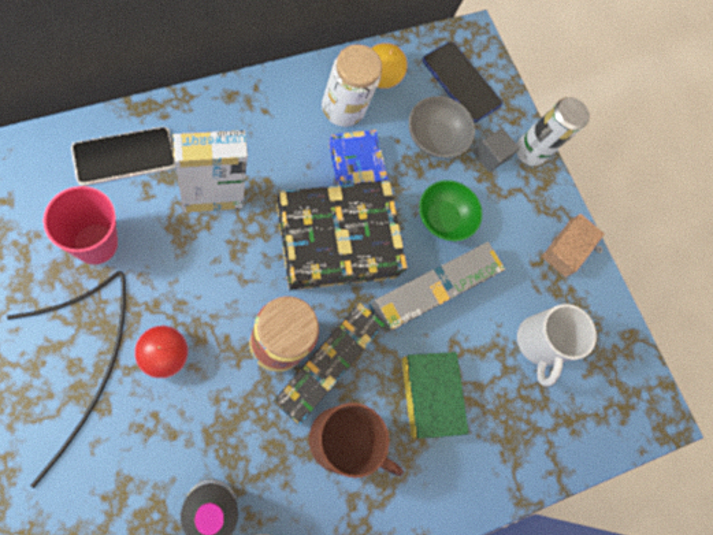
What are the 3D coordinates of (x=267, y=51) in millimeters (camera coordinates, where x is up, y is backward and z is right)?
(386, -1089, -158)

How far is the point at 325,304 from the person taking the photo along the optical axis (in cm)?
91.2

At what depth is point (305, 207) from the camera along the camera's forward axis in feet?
2.903

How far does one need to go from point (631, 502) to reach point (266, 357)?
1.288m

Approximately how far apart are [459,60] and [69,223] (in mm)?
677

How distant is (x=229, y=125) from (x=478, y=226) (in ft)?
1.347

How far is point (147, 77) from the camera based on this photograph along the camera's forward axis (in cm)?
101.9

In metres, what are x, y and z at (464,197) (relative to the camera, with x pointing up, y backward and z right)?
(0.109, -0.985, 0.165)

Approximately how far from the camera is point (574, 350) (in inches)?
36.77

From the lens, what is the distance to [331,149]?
0.963m

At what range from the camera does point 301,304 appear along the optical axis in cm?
75.2

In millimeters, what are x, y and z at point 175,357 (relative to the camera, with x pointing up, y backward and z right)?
(-116, -794, -232)

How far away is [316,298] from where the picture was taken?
912 mm

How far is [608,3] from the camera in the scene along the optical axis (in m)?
2.102

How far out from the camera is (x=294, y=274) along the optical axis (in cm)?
85.6
